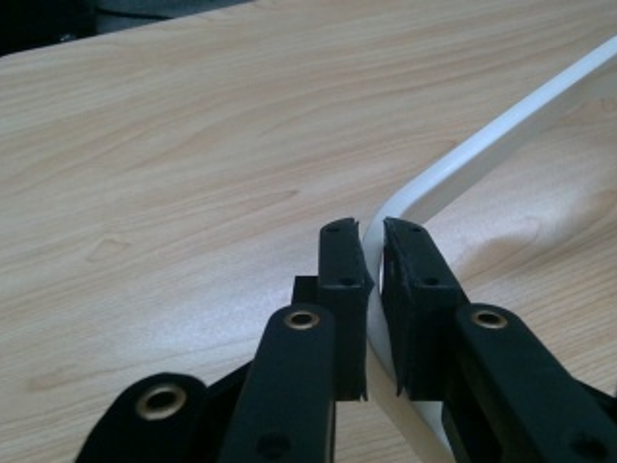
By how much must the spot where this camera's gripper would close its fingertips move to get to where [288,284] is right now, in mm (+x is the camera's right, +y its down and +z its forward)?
(-25, 18, 92)

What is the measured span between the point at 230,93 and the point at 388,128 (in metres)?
0.10

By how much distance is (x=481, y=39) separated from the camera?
11.18 inches

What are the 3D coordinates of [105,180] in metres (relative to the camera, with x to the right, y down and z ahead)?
(-0.114, -0.029, 0.241)

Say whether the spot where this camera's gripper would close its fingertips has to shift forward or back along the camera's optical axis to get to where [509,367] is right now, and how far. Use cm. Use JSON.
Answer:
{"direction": "back", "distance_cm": 5.4}

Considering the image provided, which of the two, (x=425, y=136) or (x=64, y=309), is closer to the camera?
(x=64, y=309)

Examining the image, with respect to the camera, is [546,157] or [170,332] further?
[546,157]

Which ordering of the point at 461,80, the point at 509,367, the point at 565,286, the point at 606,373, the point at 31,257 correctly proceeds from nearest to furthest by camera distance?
the point at 509,367 → the point at 606,373 → the point at 565,286 → the point at 31,257 → the point at 461,80

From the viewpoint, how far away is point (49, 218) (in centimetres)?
23.1

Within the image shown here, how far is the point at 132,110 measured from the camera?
26.7cm

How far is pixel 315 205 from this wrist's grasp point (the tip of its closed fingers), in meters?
0.12

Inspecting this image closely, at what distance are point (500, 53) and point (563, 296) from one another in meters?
0.17

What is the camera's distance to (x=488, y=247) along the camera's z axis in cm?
20.8

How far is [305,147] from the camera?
0.806ft

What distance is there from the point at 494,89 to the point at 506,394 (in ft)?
0.83

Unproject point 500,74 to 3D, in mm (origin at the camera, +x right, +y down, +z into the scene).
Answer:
(126, -103, 267)

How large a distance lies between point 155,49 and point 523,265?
0.27 m

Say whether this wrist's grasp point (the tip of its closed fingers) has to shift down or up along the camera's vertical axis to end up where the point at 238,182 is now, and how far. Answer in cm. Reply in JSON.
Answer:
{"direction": "up", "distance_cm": 3.5}

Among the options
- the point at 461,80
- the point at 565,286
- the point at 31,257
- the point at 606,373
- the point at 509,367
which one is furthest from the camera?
the point at 461,80

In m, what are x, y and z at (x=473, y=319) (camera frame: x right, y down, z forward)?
(0.029, 0.015, 0.071)

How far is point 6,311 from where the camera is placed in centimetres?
20.6

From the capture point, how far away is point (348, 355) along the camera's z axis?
0.08m

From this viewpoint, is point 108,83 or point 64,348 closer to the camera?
point 64,348

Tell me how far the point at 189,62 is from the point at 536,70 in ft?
0.76

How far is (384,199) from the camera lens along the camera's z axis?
22.5 cm

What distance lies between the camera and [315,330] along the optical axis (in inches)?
2.77

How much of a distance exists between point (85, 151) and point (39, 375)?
0.419 ft
